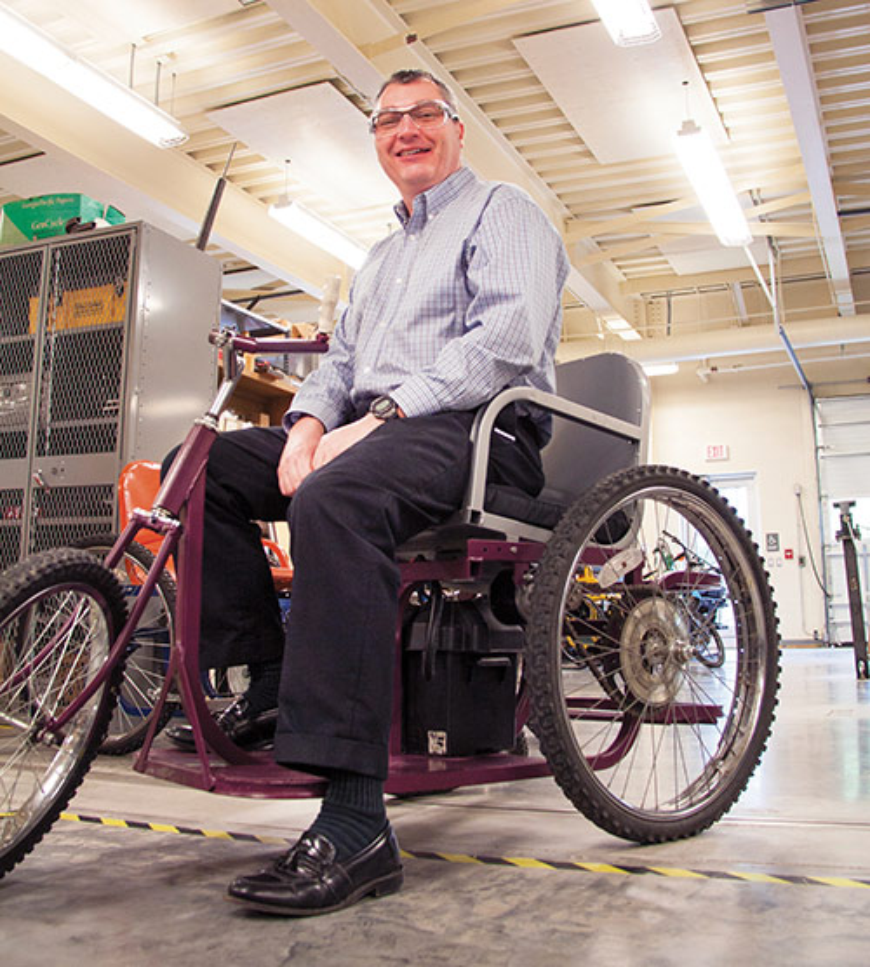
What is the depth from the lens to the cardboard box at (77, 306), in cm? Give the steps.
Edge pixels: (28, 316), (126, 302)
True span across the line of sight ≈ 38.5 cm
Apparent span = √((126 - 28)² + (316 - 302)²) = 99 px
Focal length ≈ 930 px
Depth = focal length × true span / apparent span = 930 × 38.5 / 99 = 361.7 cm
